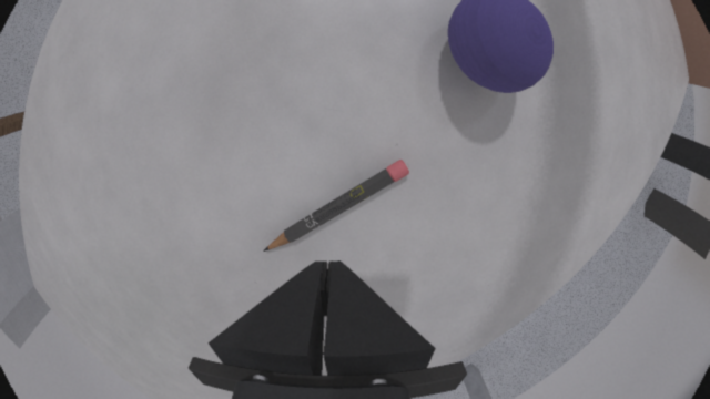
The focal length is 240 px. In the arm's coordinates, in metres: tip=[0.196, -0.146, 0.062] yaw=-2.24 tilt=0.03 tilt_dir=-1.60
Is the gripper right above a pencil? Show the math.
Pencil: pixel (342, 203)
Going straight down, the gripper lands at: (332, 221)
Offset right in the picture ≈ 0.008 m
Offset up in the picture ≈ 0.018 m
Picture right, in the arm's axes = (cos(yaw), sin(yaw)) = (cos(-2.24), sin(-2.24)) = (-0.620, -0.784)
Picture up, in the arm's axes = (-sin(yaw), cos(yaw)) = (0.784, -0.620)
Move = offset right × picture right + offset up × picture up = 0.008 × (-0.620, -0.784) + 0.018 × (0.784, -0.620) = (0.009, -0.017) m
New position = tip + move = (0.196, -0.146) + (0.009, -0.017) = (0.205, -0.163) m
Length of the move = √(0.009² + (-0.017)²) = 0.019 m
Lined up (within 0.02 m)? 0.019 < 0.02, so yes
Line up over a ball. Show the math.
Ball: pixel (500, 43)
Going straight down, the gripper lands at: (332, 221)
Offset right in the picture ≈ 0.078 m
Offset up in the picture ≈ 0.110 m
Picture right, in the arm's axes = (cos(yaw), sin(yaw)) = (cos(-2.24), sin(-2.24)) = (-0.620, -0.784)
Picture up, in the arm's axes = (-sin(yaw), cos(yaw)) = (0.784, -0.620)
Move = offset right × picture right + offset up × picture up = 0.078 × (-0.620, -0.784) + 0.110 × (0.784, -0.620) = (0.038, -0.129) m
New position = tip + move = (0.196, -0.146) + (0.038, -0.129) = (0.234, -0.275) m
Length of the move = √(0.038² + (-0.129)²) = 0.134 m
Lined up before moving (within 0.02 m)? 0.134 ≥ 0.02, so no
